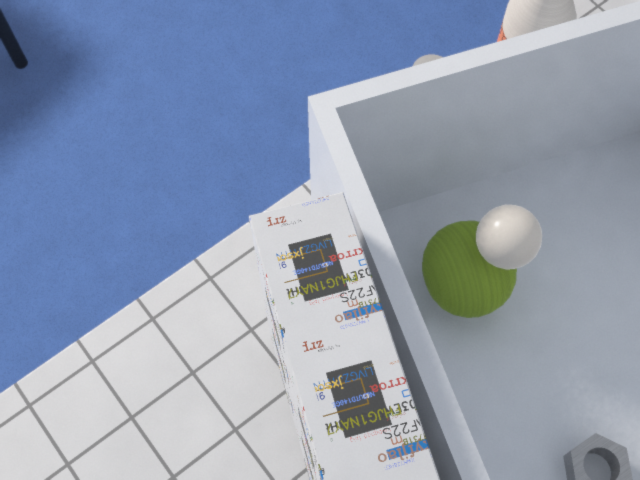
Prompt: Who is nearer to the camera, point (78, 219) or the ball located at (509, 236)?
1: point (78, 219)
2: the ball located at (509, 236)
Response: 2

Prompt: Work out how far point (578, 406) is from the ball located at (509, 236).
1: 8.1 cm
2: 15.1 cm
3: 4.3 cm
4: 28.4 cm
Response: 2

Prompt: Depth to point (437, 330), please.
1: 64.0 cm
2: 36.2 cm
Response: 1

